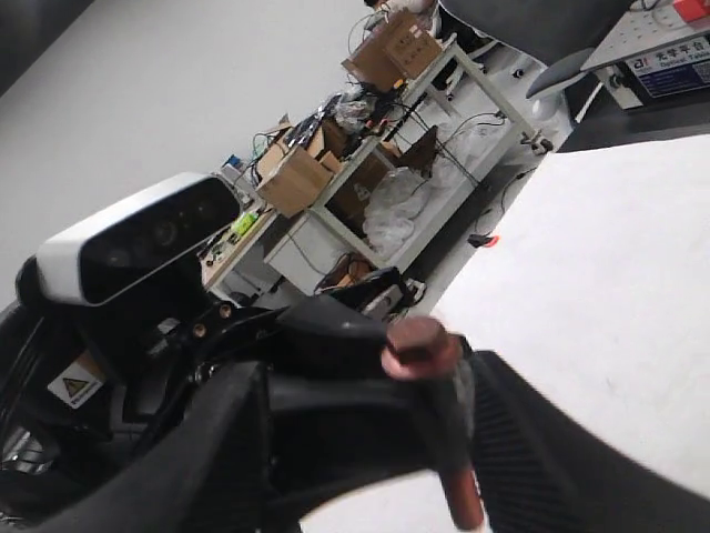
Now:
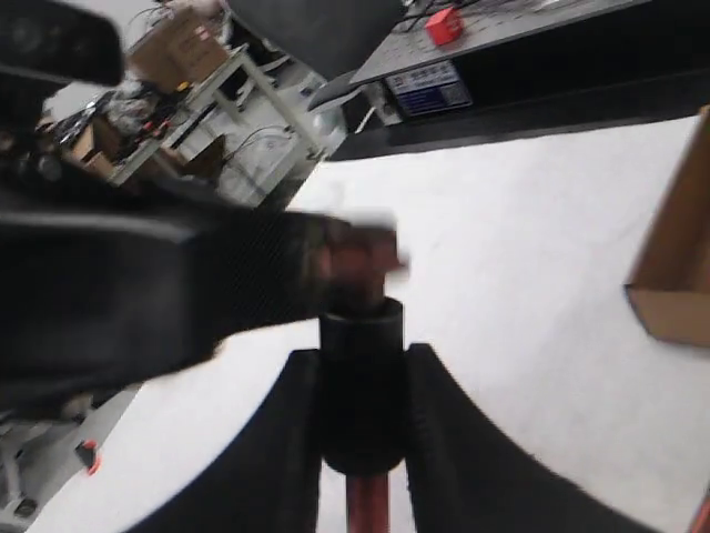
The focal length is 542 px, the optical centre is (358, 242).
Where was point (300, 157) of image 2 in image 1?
[514, 141]
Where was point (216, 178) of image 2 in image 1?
[430, 167]
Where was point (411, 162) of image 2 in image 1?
[658, 151]
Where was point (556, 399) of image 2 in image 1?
out of view
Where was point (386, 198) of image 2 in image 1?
[630, 191]
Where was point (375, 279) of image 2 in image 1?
moved
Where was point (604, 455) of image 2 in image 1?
out of view
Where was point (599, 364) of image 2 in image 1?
out of view
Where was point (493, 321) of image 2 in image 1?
out of view
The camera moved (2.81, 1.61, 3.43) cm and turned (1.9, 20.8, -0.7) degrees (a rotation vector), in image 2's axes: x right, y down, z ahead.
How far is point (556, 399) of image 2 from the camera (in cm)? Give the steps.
Match in image 1: out of view, so can't triangulate
Depth by eye ≈ 31.9 cm
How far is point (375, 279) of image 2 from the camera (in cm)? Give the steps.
Match in image 1: it moved, so can't triangulate
Depth by eye ≈ 10.7 cm
